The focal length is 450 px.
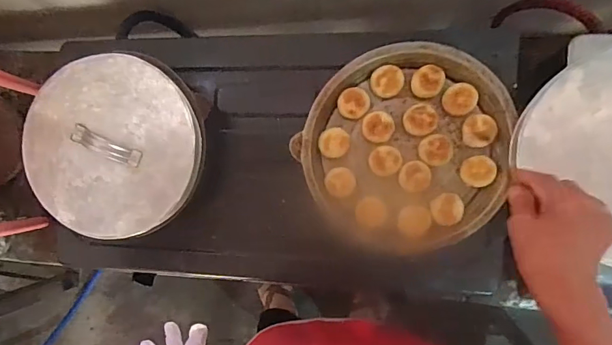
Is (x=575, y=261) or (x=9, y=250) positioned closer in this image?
(x=575, y=261)

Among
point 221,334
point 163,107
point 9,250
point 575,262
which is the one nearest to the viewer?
point 575,262

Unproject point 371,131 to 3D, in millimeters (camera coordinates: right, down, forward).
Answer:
(83, -52, 620)

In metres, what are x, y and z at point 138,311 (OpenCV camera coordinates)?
(-0.493, 0.408, 1.226)

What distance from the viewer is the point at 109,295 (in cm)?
119.0

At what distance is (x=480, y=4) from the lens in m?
1.015

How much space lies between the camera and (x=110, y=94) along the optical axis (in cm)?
59.8

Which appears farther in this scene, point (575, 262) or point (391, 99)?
point (391, 99)

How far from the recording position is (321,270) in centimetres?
118.6

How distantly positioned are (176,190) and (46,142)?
201mm

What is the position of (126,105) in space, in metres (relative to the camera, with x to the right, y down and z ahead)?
(-0.251, -0.093, 0.599)

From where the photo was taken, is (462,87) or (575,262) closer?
(575,262)

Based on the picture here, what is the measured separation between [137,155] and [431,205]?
15.91 inches

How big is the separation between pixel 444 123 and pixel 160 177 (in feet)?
1.282

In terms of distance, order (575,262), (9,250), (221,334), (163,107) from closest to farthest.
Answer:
(575,262), (163,107), (9,250), (221,334)

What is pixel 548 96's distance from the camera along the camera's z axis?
0.576 m

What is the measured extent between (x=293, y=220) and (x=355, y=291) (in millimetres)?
260

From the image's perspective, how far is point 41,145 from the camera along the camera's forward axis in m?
0.592

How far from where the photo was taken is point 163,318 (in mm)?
1241

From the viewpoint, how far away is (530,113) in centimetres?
57.9

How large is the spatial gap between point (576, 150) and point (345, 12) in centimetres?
61.6

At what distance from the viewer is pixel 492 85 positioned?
606 mm

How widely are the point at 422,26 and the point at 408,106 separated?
481 mm
